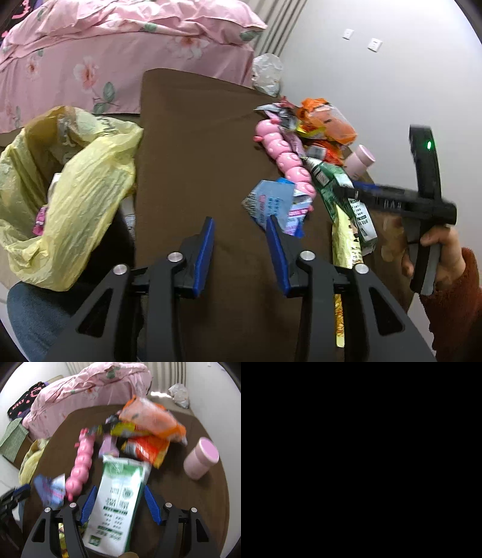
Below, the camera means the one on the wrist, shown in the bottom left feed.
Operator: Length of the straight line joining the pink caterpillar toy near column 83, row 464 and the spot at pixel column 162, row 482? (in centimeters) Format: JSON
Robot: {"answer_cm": 14.1}
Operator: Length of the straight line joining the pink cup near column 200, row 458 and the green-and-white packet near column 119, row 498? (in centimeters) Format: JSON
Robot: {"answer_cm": 13.5}
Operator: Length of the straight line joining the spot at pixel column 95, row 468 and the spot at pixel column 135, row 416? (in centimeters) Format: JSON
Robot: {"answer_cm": 11.5}
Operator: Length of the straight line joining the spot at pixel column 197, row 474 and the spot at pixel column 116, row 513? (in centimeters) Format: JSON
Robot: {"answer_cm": 15.3}
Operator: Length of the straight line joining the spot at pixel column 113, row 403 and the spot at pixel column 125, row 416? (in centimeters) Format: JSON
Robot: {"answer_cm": 29.5}
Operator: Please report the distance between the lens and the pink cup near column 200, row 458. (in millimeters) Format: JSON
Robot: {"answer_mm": 107}
